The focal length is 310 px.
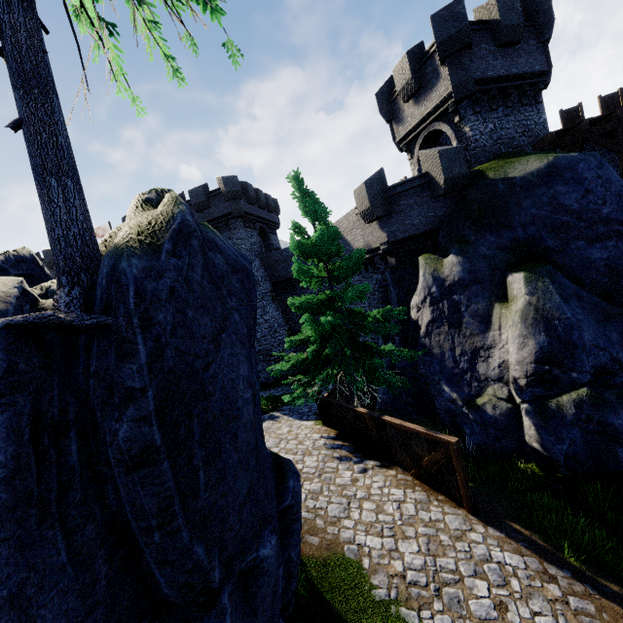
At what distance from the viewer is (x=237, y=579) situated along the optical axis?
2.36m

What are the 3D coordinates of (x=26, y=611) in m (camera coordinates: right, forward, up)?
(-1.26, 1.37, -1.32)

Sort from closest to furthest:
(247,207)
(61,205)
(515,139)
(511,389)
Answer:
(61,205), (511,389), (515,139), (247,207)

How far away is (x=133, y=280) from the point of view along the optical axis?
1.74 metres

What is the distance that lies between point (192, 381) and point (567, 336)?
38.9 feet

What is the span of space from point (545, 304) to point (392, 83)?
51.3 ft

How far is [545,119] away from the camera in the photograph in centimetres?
1598

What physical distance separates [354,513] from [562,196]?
13.5 m

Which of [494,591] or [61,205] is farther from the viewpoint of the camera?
[494,591]

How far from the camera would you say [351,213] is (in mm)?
18266

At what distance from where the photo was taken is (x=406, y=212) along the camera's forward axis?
15.1 m

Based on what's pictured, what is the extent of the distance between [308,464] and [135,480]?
9066 mm

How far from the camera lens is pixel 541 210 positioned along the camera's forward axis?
1219 cm

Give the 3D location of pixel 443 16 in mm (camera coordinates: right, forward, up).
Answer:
(5733, 13539, 12841)

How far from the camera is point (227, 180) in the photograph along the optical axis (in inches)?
983

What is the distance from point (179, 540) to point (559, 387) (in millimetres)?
11712

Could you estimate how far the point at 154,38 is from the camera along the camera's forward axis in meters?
4.54

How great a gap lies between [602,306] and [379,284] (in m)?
9.78

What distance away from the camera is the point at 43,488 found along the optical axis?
61.8 inches

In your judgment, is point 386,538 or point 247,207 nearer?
point 386,538

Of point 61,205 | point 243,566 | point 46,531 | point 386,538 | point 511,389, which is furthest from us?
point 511,389

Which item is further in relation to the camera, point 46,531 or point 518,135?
point 518,135

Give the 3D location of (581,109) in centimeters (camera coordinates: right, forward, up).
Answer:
(1509, 1741, 1129)
